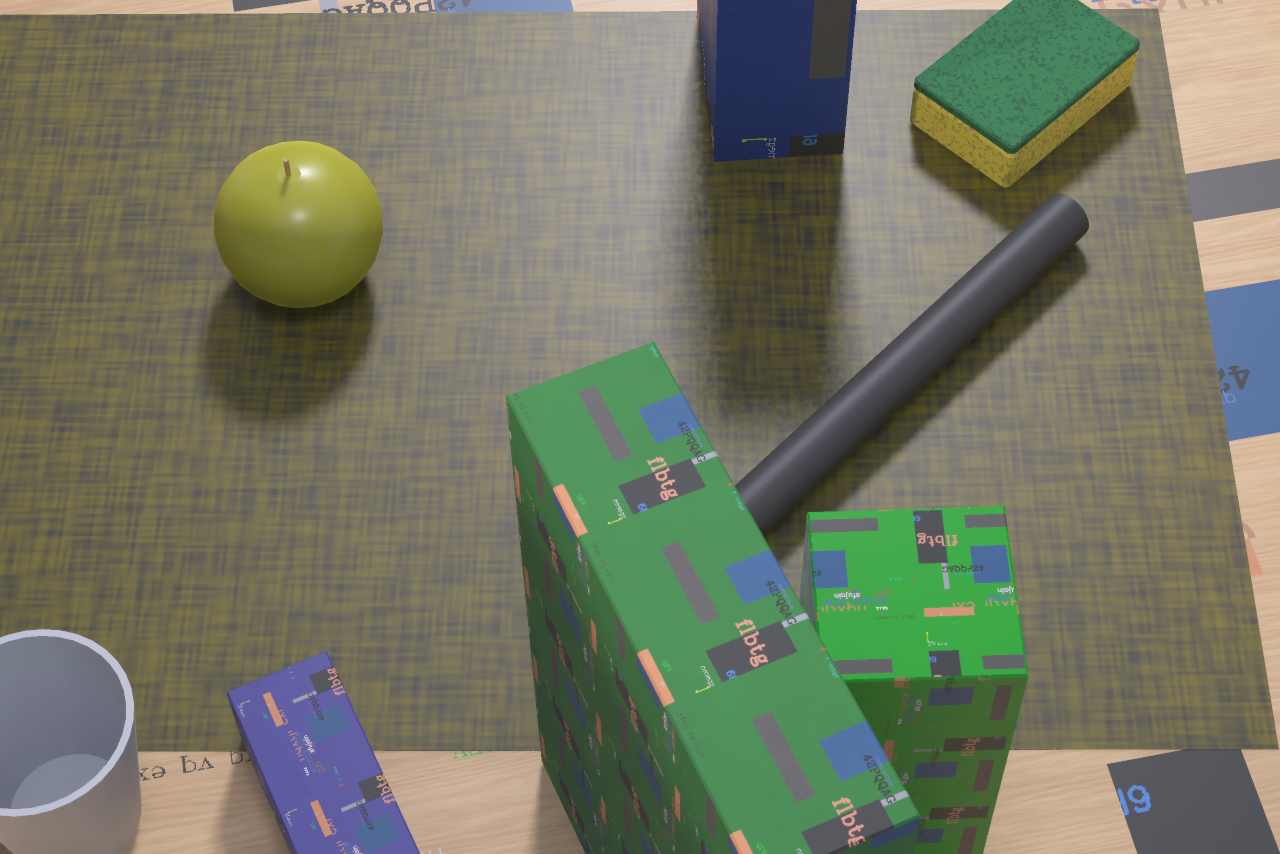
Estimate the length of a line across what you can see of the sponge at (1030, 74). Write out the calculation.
True span ≈ 10.5 cm
Edges: (945, 146), (1101, 15)
Apparent span = √((1101 − 945)² + (146 − 15)²) = 204 px
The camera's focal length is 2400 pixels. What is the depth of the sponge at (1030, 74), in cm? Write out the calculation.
Depth = focal length × true span / apparent span = 2400 × 10.5 / 204 = 123.5 cm
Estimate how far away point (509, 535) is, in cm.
107.5
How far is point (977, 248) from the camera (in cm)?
116.4
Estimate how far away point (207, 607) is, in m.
1.055
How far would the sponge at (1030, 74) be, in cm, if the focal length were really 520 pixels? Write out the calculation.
Depth = focal length × true span / apparent span = 520 × 10.5 / 204 = 26.8 cm
